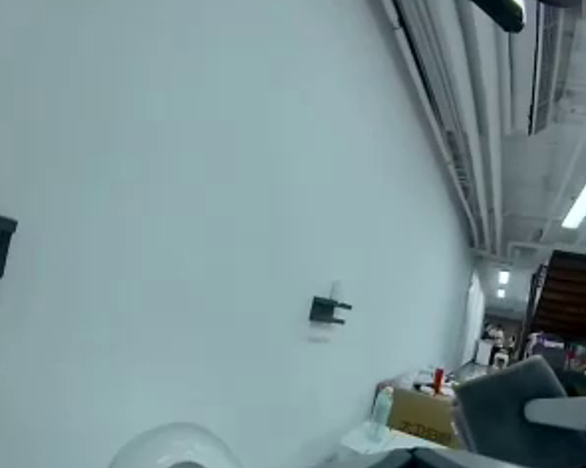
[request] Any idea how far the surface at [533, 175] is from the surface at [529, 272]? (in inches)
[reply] 58.6in.
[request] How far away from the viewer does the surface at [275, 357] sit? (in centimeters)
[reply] 102.2cm.
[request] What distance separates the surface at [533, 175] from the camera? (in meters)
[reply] 2.414m.
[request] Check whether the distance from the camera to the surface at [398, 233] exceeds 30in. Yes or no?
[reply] Yes.
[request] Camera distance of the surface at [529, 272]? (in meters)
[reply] 3.096m.
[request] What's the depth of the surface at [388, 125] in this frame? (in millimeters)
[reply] 1586mm.
